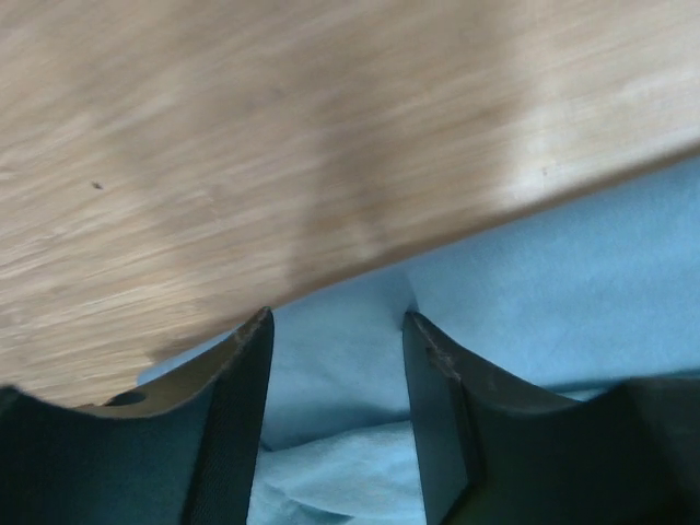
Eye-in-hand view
Check whether the distance from the camera to the point at column 56, row 203 is below 30 cm.

Yes

Farther one, the point at column 160, row 45 or the point at column 153, row 205?

The point at column 153, row 205

Which is nearer to us in this shot, the point at column 48, row 375 or the point at column 307, row 248?

The point at column 307, row 248

